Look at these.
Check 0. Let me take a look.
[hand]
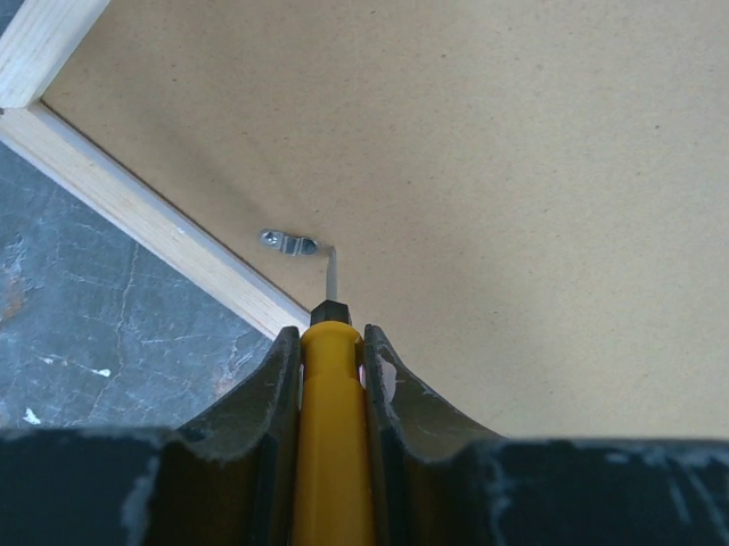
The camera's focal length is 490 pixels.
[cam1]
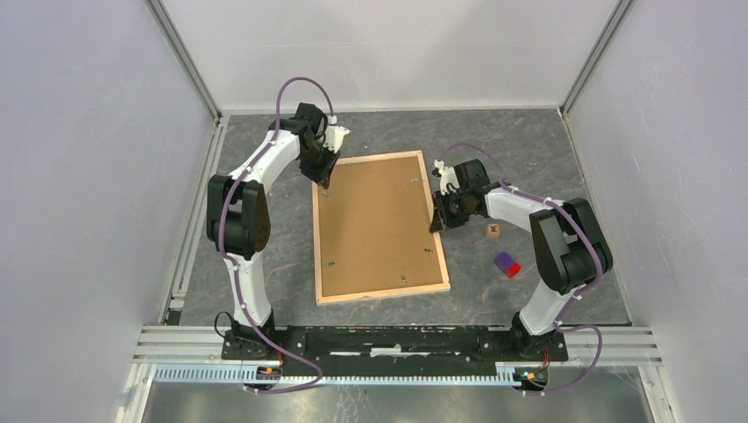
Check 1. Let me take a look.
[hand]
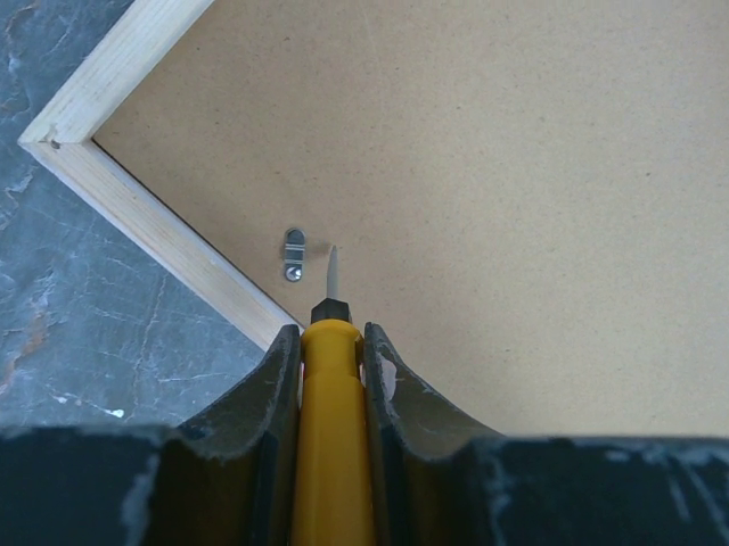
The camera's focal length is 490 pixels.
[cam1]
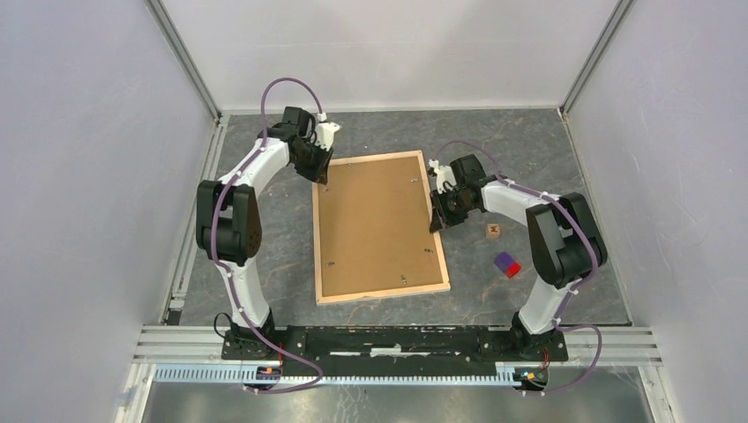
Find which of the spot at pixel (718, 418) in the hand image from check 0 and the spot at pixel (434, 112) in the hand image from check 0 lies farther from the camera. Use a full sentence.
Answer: The more distant is the spot at pixel (718, 418) in the hand image from check 0.
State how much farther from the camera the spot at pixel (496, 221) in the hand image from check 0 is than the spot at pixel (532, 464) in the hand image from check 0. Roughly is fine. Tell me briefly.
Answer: Roughly 167mm.
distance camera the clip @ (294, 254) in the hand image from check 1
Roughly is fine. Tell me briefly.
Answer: Close to 200mm.
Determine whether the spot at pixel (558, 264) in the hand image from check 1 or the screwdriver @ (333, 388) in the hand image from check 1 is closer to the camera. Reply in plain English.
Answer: The screwdriver @ (333, 388) in the hand image from check 1, it seems.
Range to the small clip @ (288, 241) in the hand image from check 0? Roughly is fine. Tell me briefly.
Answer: The depth is 195mm.
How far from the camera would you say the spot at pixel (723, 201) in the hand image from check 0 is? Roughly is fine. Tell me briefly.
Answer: 208mm from the camera.
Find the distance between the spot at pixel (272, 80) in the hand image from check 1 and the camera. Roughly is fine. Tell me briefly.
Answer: Approximately 180mm.
